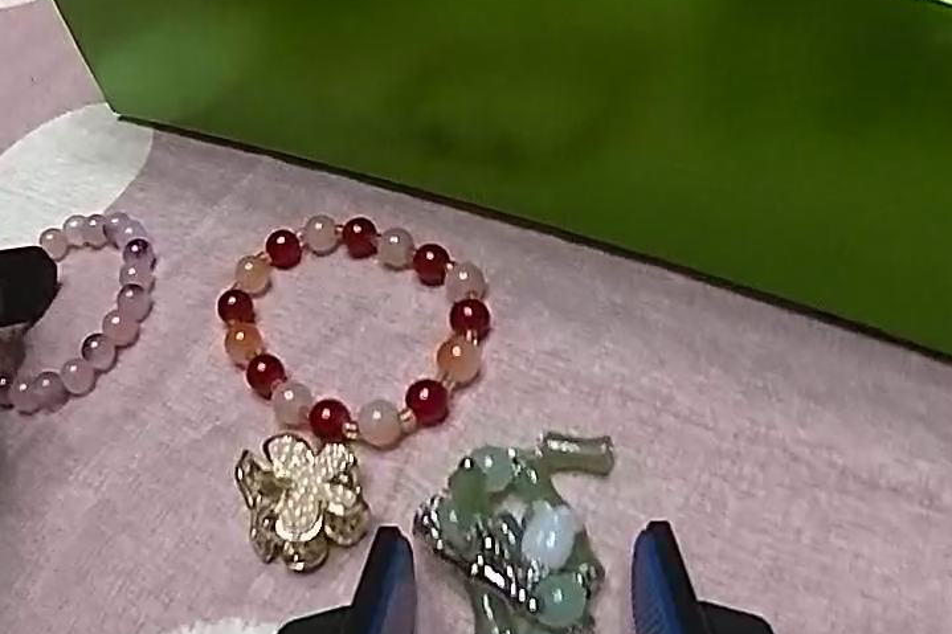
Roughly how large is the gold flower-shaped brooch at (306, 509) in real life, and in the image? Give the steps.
Real span ≈ 2.3 cm
Endpoints: (286, 433), (320, 563)
Span in pixels = √((320 − 286)² + (563 − 433)²) = 134 px
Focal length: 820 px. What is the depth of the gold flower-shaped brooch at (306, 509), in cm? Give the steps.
Distance from the camera = focal length × real span ÷ span in pixels = 820 × 2.3 ÷ 134 = 14.1 cm
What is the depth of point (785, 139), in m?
0.124
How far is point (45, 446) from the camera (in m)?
0.158
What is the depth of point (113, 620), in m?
0.132
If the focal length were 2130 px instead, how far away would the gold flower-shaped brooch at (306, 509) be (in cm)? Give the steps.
Distance from the camera = focal length × real span ÷ span in pixels = 2130 × 2.3 ÷ 134 = 36.6 cm
